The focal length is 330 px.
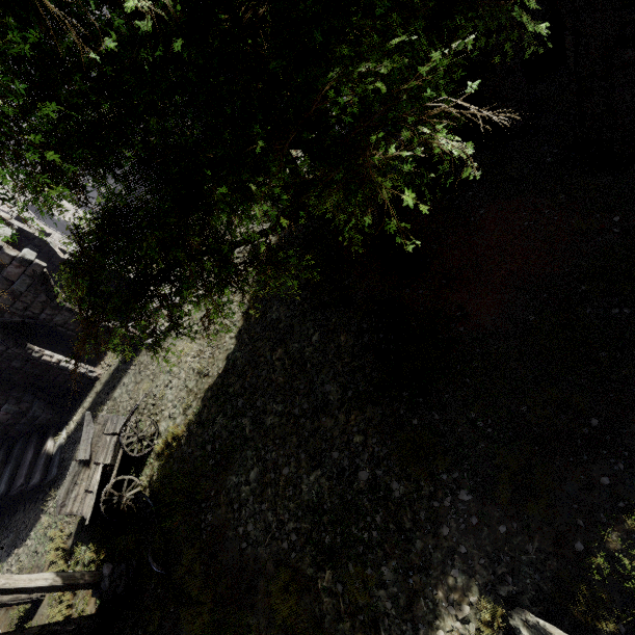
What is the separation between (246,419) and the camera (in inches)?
376

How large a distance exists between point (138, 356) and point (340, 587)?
39.0 ft

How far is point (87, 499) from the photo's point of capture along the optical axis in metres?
10.5

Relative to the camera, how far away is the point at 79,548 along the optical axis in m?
10.6

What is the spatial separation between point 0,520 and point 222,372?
11817 millimetres

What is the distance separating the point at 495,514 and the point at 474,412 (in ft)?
5.60

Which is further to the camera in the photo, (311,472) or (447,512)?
(311,472)

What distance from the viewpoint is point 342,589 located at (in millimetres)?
6255

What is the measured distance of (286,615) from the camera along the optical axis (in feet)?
21.4

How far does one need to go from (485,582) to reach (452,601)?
24.1 inches

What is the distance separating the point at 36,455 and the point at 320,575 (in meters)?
13.9

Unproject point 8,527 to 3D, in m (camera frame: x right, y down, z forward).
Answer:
(-12.20, 8.28, 13.21)

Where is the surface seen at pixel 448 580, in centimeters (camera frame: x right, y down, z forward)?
(213, 428, 549)

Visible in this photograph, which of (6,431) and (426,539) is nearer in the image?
(426,539)

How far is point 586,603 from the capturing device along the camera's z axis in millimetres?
4586

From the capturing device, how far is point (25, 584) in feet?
24.3

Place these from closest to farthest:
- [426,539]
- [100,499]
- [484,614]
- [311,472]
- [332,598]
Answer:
[484,614], [426,539], [332,598], [311,472], [100,499]

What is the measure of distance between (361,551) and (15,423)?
1541cm

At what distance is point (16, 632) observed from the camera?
756 cm

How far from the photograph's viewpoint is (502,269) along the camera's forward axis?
24.9 feet

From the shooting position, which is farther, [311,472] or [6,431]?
[6,431]

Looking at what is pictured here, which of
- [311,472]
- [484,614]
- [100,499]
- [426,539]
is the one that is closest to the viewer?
[484,614]

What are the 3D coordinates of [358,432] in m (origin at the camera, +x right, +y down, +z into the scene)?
(0.91, 2.61, 7.56)
